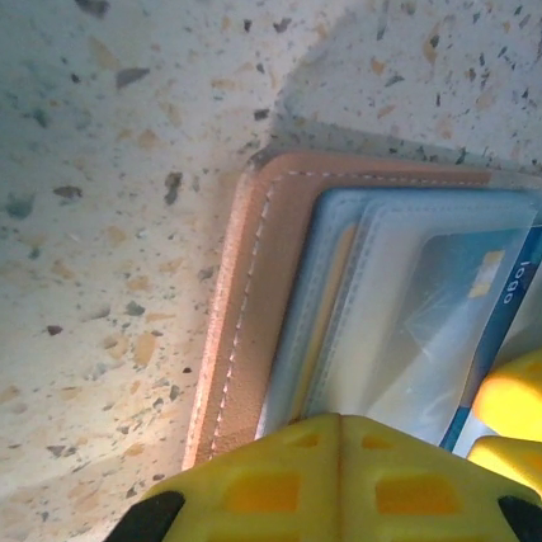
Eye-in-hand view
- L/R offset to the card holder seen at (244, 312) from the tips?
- 1.4 cm left, more or less.
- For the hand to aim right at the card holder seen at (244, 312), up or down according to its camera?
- Up, as the camera sees it.
